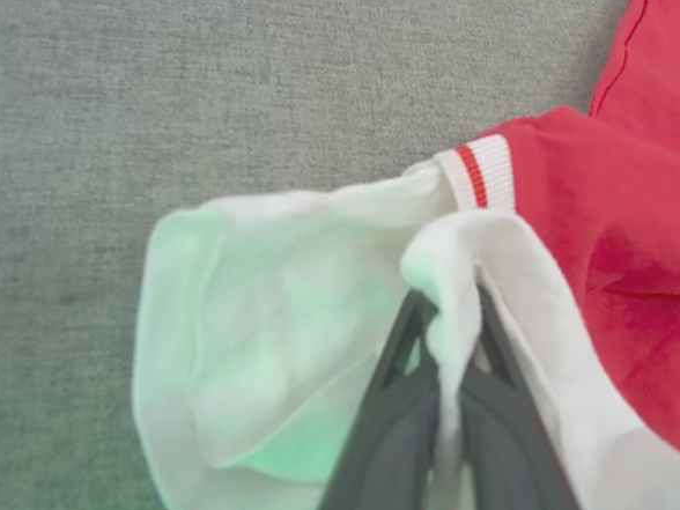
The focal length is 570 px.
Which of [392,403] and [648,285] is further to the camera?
[648,285]

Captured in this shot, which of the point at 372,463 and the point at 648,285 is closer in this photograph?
the point at 372,463

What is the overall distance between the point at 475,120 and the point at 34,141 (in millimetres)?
98

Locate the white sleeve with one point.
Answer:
(238, 361)

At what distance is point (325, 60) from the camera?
14.4 cm

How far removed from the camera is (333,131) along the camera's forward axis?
136mm

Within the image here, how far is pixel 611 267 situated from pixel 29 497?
11.4 cm

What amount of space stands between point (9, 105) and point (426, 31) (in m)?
0.099

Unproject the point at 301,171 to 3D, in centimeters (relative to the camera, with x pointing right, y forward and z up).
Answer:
(-0.8, 13.1, 1.9)

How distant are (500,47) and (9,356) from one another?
134mm

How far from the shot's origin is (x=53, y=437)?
10.8 centimetres

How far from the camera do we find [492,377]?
7.7 centimetres

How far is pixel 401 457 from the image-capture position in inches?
2.63

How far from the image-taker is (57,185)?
0.404 ft

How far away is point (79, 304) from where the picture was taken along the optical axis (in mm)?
116

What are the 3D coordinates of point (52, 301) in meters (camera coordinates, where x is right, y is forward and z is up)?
(-0.051, 0.116, -0.008)

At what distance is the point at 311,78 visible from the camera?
0.141 m
